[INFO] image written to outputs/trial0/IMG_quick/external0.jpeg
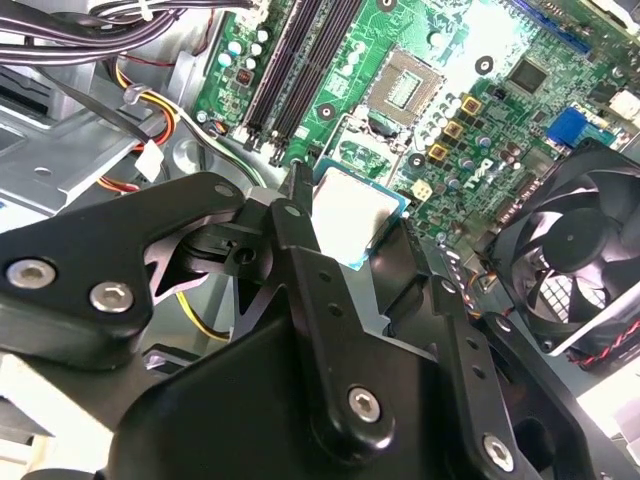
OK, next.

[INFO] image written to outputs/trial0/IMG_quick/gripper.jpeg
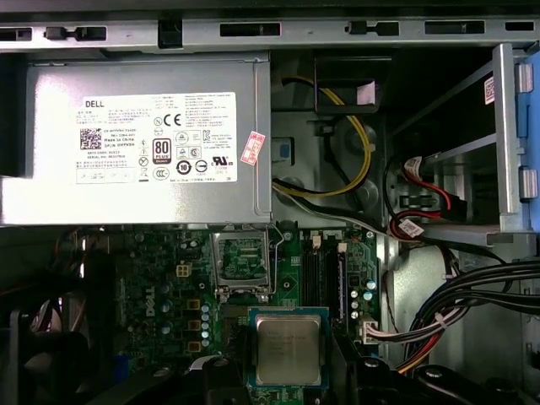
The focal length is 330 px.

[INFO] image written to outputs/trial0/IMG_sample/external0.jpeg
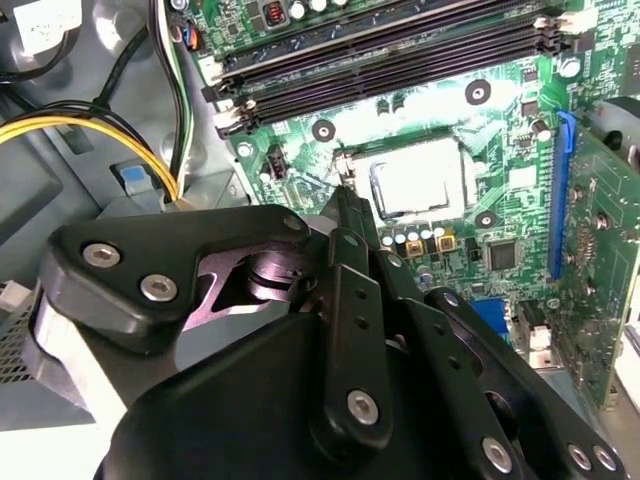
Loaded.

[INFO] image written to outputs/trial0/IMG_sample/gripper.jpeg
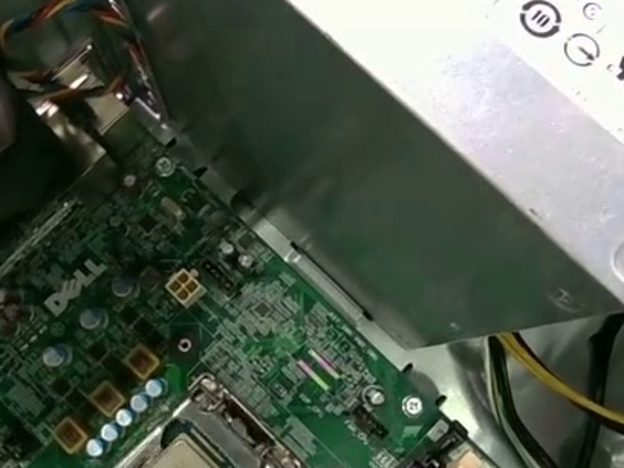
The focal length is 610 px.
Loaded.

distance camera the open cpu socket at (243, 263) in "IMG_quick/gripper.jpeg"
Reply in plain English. From the look of it, the open cpu socket at (243, 263) in "IMG_quick/gripper.jpeg" is 296mm from the camera.
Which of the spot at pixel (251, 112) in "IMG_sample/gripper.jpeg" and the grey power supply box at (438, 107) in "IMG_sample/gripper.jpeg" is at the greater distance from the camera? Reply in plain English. Out of the spot at pixel (251, 112) in "IMG_sample/gripper.jpeg" and the grey power supply box at (438, 107) in "IMG_sample/gripper.jpeg", the one further from the camera is the spot at pixel (251, 112) in "IMG_sample/gripper.jpeg".
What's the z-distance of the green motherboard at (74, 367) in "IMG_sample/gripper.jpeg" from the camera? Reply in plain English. The photo places the green motherboard at (74, 367) in "IMG_sample/gripper.jpeg" at a depth of 219mm.
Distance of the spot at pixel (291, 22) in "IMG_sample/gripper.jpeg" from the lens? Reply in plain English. The photo places the spot at pixel (291, 22) in "IMG_sample/gripper.jpeg" at a depth of 105mm.
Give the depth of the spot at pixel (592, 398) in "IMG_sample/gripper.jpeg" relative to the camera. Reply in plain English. From the look of it, the spot at pixel (592, 398) in "IMG_sample/gripper.jpeg" is 240mm from the camera.
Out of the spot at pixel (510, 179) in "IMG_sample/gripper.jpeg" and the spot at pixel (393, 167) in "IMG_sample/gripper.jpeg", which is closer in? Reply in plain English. Between the spot at pixel (510, 179) in "IMG_sample/gripper.jpeg" and the spot at pixel (393, 167) in "IMG_sample/gripper.jpeg", the one closer to the camera is the spot at pixel (510, 179) in "IMG_sample/gripper.jpeg".
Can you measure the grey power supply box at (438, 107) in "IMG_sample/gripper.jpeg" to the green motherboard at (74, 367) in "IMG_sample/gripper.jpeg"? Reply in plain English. As the crow flies, the grey power supply box at (438, 107) in "IMG_sample/gripper.jpeg" to the green motherboard at (74, 367) in "IMG_sample/gripper.jpeg" is 177mm.
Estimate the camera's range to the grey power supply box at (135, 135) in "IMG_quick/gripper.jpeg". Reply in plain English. The estimated depth of the grey power supply box at (135, 135) in "IMG_quick/gripper.jpeg" from the camera is 157mm.
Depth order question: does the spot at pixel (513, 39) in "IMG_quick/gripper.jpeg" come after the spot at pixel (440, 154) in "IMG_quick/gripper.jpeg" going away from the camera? No.
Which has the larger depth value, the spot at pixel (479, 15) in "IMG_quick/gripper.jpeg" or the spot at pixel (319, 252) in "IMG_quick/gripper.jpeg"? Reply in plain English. Of the two, the spot at pixel (479, 15) in "IMG_quick/gripper.jpeg" and the spot at pixel (319, 252) in "IMG_quick/gripper.jpeg", the farther is the spot at pixel (319, 252) in "IMG_quick/gripper.jpeg".
